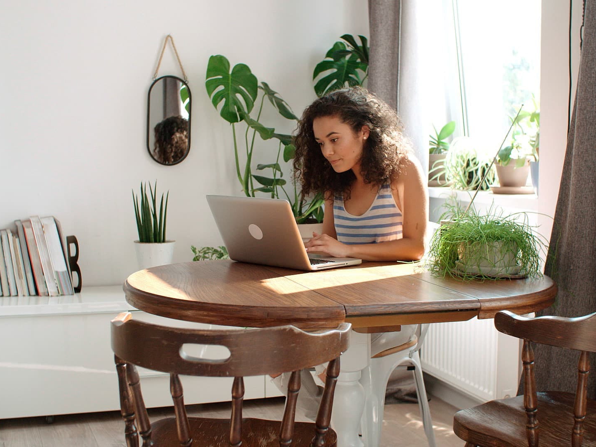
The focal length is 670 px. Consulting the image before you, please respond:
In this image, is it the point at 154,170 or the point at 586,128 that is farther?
the point at 154,170

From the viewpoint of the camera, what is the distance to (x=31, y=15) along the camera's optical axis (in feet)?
10.2

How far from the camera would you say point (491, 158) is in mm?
2923

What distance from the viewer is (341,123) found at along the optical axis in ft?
7.47

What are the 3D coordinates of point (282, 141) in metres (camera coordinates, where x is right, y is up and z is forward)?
(-0.08, 0.40, 3.32)

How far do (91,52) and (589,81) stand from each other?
228 centimetres

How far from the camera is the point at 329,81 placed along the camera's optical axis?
11.2 ft

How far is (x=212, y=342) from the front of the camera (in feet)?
3.68

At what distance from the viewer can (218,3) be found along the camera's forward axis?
338 cm

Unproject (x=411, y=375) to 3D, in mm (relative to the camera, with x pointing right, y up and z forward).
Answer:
(536, -721, 3199)

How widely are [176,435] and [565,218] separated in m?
1.28

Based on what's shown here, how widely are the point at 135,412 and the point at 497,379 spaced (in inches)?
66.7

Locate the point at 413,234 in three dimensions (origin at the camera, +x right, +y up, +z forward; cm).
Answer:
(36, -3, 213)

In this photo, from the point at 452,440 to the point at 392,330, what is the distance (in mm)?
917

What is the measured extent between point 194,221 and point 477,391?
158cm

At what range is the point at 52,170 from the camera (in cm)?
318

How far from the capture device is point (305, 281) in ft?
5.66

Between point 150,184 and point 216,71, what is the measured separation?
2.11 feet

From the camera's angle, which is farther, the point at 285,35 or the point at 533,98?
the point at 285,35

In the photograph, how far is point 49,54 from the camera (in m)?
3.14

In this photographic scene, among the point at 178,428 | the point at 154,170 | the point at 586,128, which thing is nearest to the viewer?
the point at 178,428

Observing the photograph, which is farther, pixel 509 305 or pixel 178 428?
pixel 509 305

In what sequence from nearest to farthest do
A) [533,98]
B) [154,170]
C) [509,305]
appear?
[509,305] < [533,98] < [154,170]
